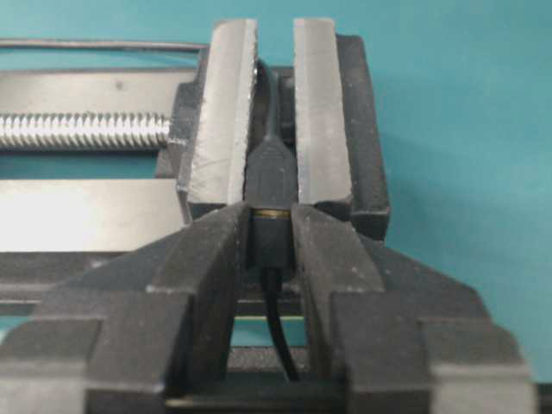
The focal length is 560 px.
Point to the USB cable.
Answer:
(274, 237)

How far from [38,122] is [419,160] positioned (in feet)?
0.59

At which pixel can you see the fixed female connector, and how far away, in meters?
(272,170), 0.197 meters

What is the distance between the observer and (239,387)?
0.08 metres

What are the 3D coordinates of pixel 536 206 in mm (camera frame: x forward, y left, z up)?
(259, -122, 3)

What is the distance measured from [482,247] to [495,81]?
138mm

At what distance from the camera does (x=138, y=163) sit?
286mm

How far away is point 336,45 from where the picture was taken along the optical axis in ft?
0.88

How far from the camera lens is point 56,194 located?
0.758ft

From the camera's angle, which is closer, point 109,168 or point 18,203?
point 18,203

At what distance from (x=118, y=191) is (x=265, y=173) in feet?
0.23

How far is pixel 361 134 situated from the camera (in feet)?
0.72

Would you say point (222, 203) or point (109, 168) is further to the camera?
point (109, 168)

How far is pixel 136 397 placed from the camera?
0.221ft

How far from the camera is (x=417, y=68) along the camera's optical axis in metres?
0.35

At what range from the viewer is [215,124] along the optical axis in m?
0.21

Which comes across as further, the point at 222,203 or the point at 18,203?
the point at 18,203

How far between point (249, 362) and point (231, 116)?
92 millimetres

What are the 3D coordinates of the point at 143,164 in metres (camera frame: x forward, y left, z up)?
(0.286, 0.066, 0.025)
